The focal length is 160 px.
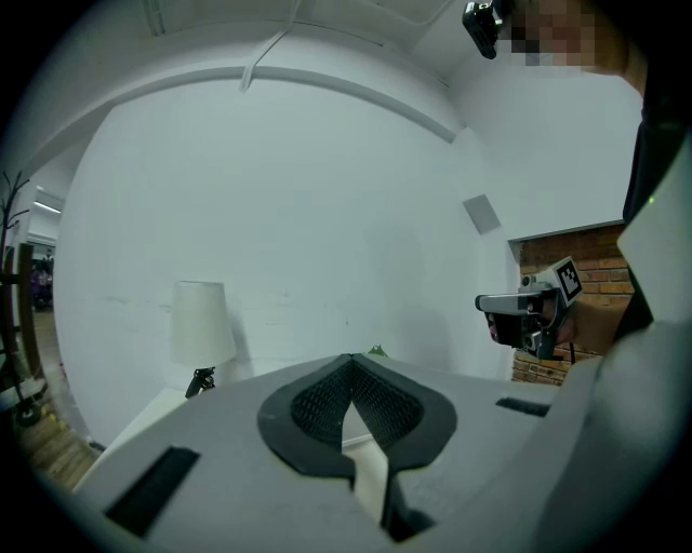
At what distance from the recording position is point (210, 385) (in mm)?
291

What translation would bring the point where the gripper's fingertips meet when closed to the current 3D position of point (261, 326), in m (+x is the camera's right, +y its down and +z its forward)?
(-0.272, 0.104, 0.345)

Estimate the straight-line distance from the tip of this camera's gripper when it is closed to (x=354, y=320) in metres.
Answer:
0.453

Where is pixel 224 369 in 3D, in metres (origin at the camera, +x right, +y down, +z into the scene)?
(-0.392, 0.302, 0.404)

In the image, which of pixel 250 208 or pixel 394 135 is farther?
pixel 394 135

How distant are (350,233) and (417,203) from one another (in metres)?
0.376

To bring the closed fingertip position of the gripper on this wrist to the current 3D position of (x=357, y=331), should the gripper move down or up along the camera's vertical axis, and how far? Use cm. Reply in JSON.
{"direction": "down", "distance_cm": 14.2}

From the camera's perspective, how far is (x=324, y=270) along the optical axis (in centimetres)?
52.8

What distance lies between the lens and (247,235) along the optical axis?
0.452 meters

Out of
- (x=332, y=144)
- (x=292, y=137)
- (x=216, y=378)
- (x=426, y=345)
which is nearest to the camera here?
(x=216, y=378)

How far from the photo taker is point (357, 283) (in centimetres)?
56.2

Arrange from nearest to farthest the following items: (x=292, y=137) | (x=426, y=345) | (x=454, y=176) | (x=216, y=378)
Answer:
(x=216, y=378), (x=292, y=137), (x=426, y=345), (x=454, y=176)

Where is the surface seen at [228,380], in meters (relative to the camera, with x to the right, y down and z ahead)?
(-0.384, 0.342, 0.405)

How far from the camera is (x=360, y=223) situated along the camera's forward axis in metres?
0.577

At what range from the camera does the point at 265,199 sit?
0.473 m

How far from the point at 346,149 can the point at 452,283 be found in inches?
30.65

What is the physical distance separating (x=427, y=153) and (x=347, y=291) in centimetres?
88.2

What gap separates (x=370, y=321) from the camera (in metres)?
0.570

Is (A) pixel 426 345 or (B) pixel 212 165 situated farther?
(A) pixel 426 345

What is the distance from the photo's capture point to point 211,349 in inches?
10.40

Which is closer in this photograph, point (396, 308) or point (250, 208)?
point (250, 208)

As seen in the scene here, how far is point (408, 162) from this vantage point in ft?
2.226

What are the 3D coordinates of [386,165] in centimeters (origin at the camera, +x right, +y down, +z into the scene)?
(17.3, -48.7, 63.4)

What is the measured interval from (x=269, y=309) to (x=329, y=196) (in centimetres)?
43.1

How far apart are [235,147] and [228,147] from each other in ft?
0.085

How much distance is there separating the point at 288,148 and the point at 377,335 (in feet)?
2.549

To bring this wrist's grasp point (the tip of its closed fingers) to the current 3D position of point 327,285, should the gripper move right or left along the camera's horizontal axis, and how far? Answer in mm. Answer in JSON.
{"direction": "left", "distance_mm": 74}
